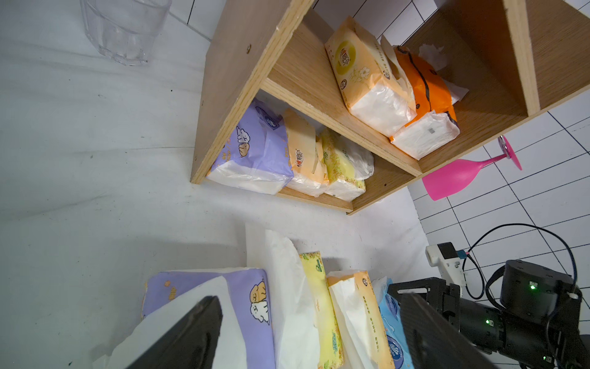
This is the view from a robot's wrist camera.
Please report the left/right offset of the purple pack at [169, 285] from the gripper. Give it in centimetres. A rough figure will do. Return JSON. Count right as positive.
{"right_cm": -10}

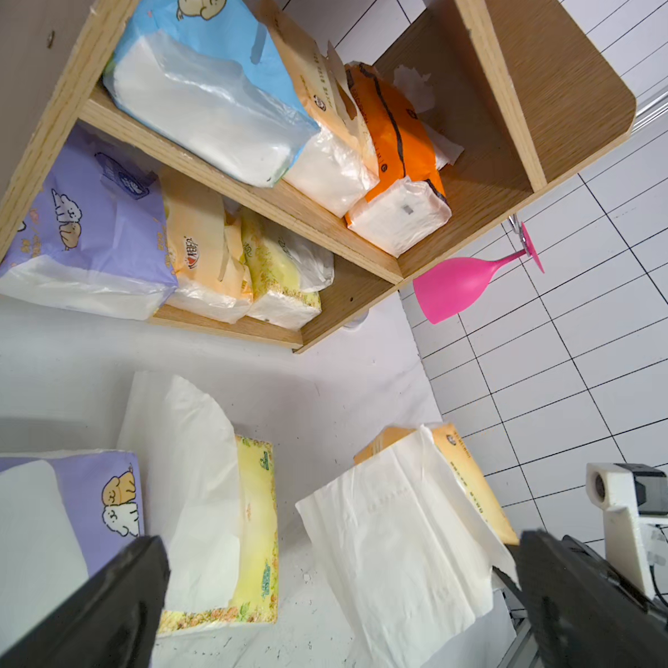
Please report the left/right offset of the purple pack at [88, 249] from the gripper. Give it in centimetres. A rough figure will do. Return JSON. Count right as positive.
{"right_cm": -16}

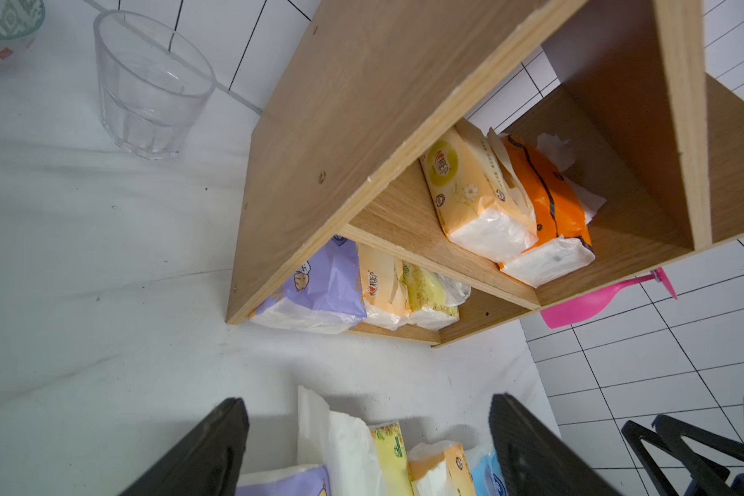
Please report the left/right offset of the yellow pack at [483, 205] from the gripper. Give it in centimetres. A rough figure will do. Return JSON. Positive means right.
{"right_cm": 10}

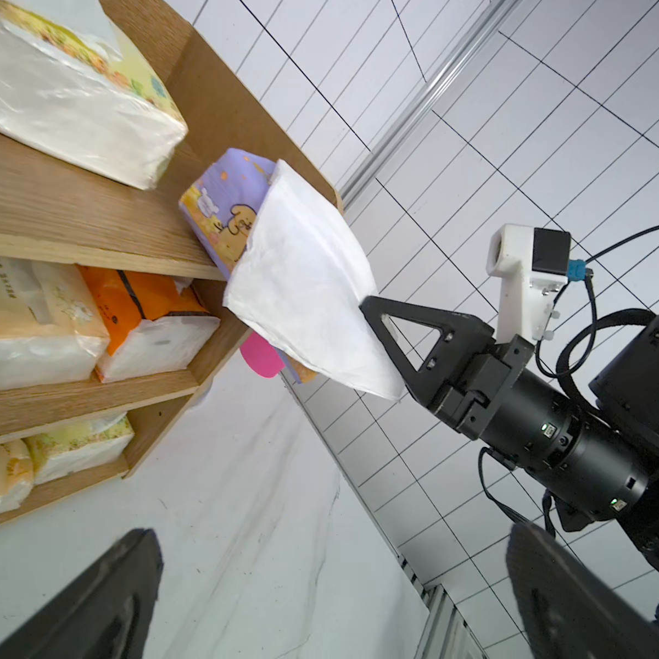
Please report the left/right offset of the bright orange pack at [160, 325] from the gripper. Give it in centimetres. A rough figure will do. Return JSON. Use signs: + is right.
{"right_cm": -13}

